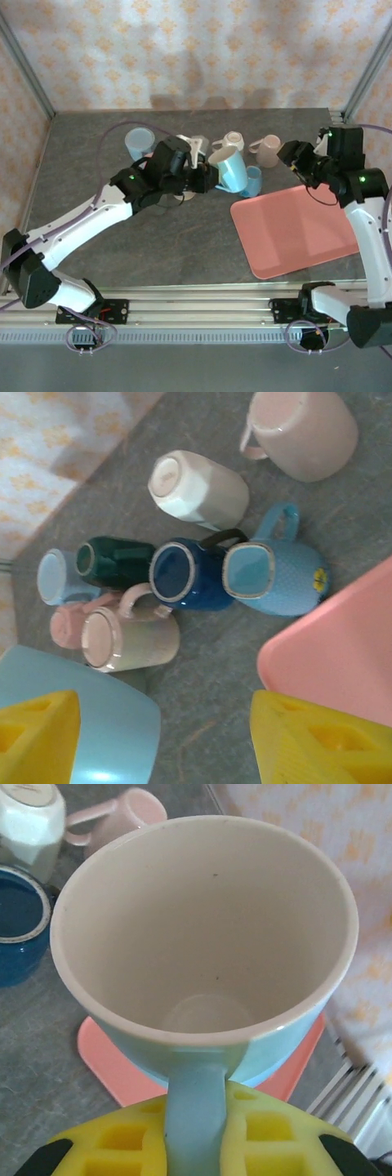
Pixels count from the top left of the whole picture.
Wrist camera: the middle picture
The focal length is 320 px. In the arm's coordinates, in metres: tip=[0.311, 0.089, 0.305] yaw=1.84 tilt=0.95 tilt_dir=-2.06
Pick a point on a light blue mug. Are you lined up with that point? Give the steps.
Light blue mug: pixel (88, 710)
Going straight down, the gripper lands at: (383, 653)
Error right in the image ≈ -0.097 m
Error up in the image ≈ -0.023 m
Image right, in the arm's axes = (cos(yaw), sin(yaw)) = (cos(1.84), sin(1.84)) = (-0.266, 0.964)
Image up, in the arm's axes = (-sin(yaw), cos(yaw)) = (-0.964, -0.266)
Move = error right × image right + error up × image up = -0.097 × (-0.266, 0.964) + (-0.023) × (-0.964, -0.266) = (0.048, -0.087) m
New position = tip + move = (0.311, 0.089) + (0.048, -0.087) = (0.359, 0.002) m
Distance to move = √(0.048² + (-0.087)²) = 0.099 m
Lined up (within 0.02 m)? 0.099 ≥ 0.02, so no
